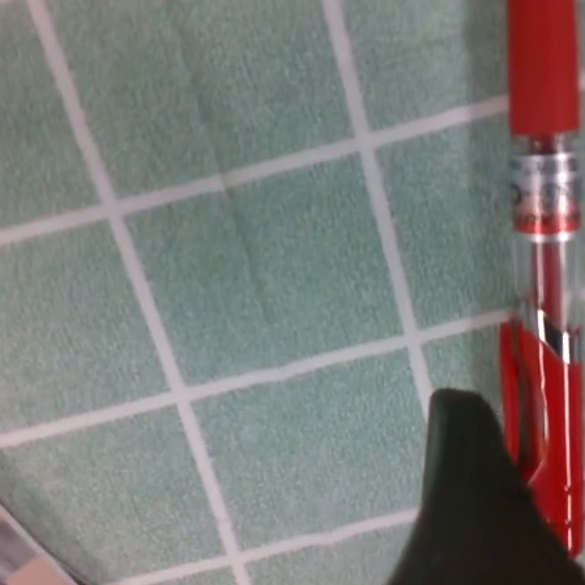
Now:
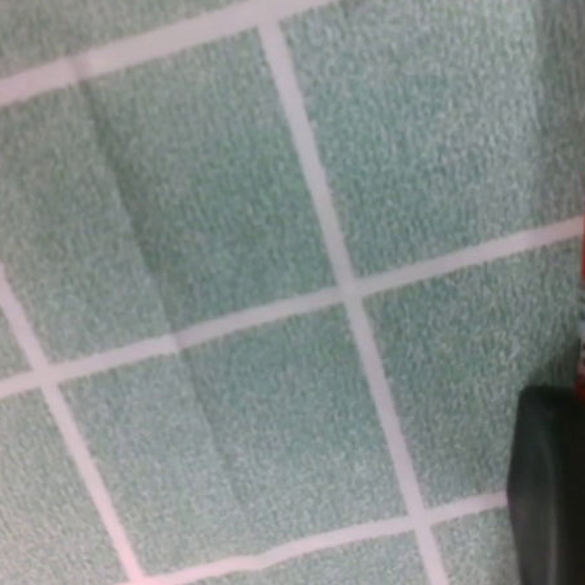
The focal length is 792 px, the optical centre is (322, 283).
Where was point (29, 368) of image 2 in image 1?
[99, 202]
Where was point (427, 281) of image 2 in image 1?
[426, 135]
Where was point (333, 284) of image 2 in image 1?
[351, 135]
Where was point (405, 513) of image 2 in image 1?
[401, 333]
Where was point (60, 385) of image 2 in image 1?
[125, 217]
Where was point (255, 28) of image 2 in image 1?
out of view
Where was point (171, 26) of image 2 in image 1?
out of view
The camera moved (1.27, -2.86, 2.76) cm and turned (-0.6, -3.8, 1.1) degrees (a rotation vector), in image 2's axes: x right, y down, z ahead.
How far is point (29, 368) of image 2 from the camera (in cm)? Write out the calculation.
In image 1: (99, 202)
Lens distortion: small
With the camera's turn undone = (99, 202) rotated by (0.6, 3.8, -1.1) degrees = (153, 199)
Parallax in y = 199 - 368 = -169 px
Pixels from centre = 199 - 283 = -84 px
Depth = (focal length × move down - pixels from centre × move ahead) / parallax = (792 × (-2.86) - (-84) × 2.76) / (-169) = (-2265.12 - (-231.84)) / (-169) = -2033.28 / (-169) = 12.0 cm
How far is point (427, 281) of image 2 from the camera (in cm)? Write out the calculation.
In image 1: (426, 135)
Lens distortion: small
With the camera's turn undone = (426, 135) rotated by (0.6, 3.8, -1.1) degrees = (477, 122)
Parallax in y = 122 - 281 = -159 px
Pixels from centre = 122 - 283 = -161 px
Depth = (focal length × move down - pixels from centre × move ahead) / parallax = (792 × (-2.86) - (-161) × 2.76) / (-159) = (-2265.12 - (-444.36)) / (-159) = -1820.76 / (-159) = 11.5 cm
